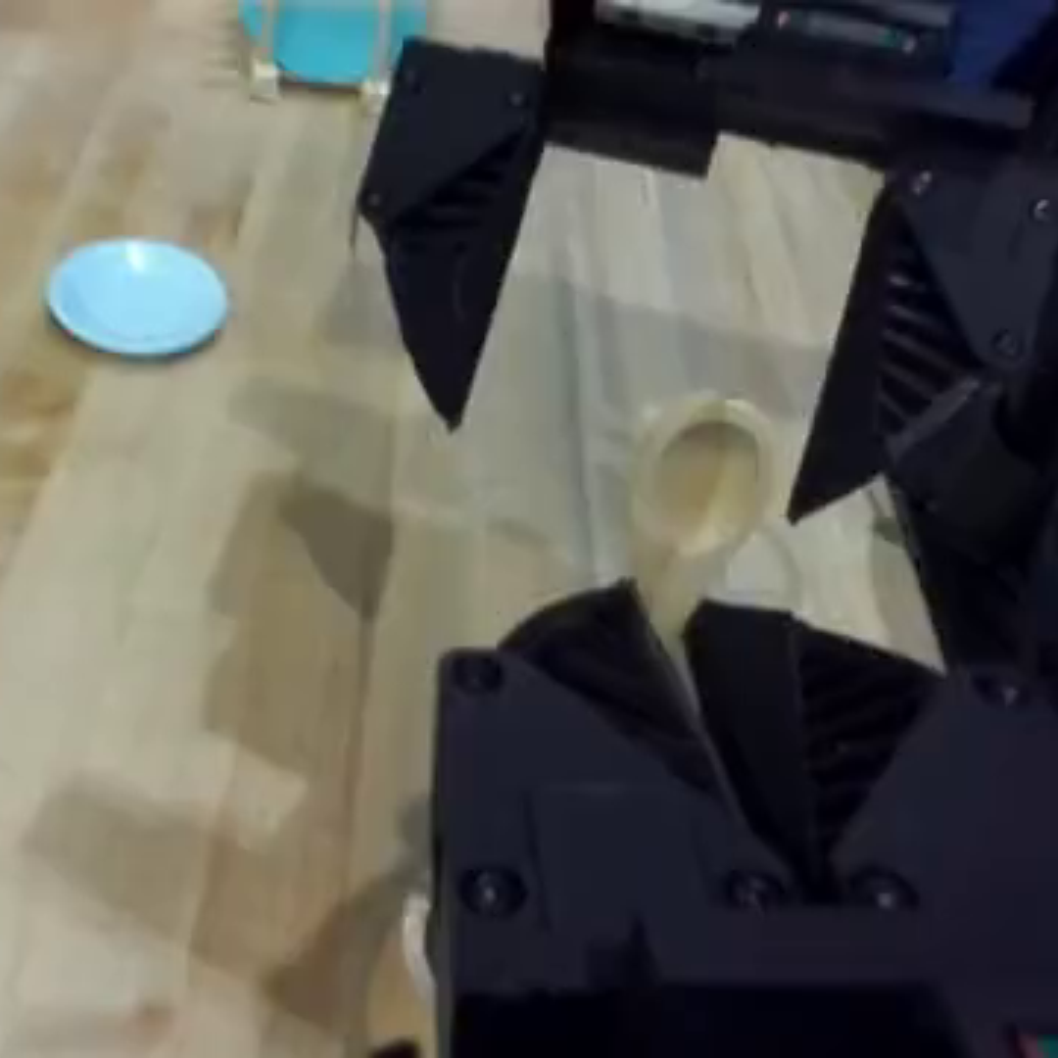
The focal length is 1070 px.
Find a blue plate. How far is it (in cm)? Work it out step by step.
Pixel: (136, 301)
Edge pixels: (45, 296), (227, 296)
Apparent size = 227 − 45 = 182 px
Real size ≈ 8.2 cm
Distance = focal length × real size ÷ apparent size = 1070 × 8.2 ÷ 182 = 48.2 cm
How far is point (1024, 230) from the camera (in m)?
0.269
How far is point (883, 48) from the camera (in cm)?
26.7
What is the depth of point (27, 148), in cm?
57.1
